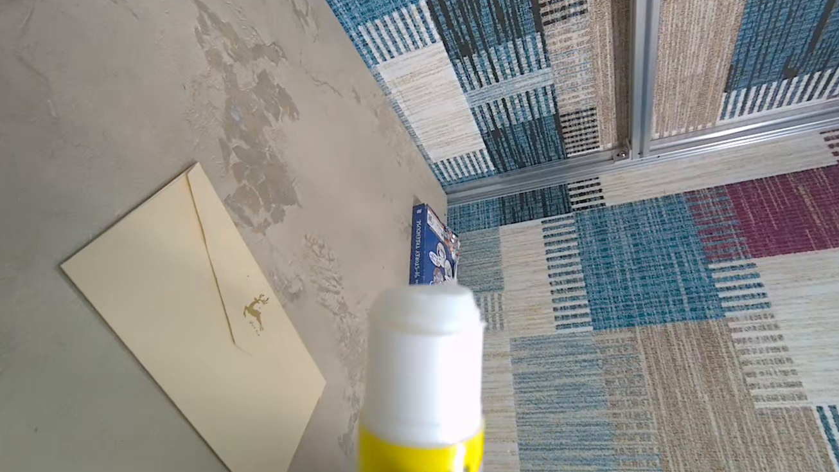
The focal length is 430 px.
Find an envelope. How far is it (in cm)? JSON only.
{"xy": [169, 276], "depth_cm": 27.5}
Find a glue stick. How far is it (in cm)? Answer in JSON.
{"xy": [423, 426], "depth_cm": 7.5}
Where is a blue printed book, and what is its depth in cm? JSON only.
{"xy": [435, 244], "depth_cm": 69.4}
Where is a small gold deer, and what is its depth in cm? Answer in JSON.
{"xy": [259, 299], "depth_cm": 34.5}
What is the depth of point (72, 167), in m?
0.232
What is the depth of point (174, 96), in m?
0.301
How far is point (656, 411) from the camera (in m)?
0.641
